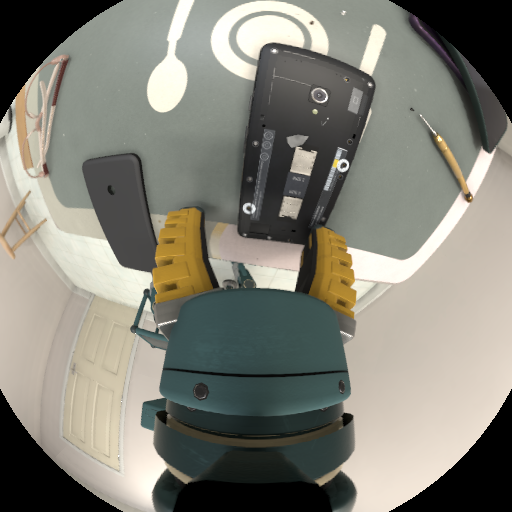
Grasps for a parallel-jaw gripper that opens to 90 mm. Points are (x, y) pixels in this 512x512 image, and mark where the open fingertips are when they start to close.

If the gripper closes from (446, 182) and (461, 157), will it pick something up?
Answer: Yes

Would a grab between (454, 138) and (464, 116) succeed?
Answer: No

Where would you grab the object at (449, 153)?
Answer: [[445, 175], [457, 154]]

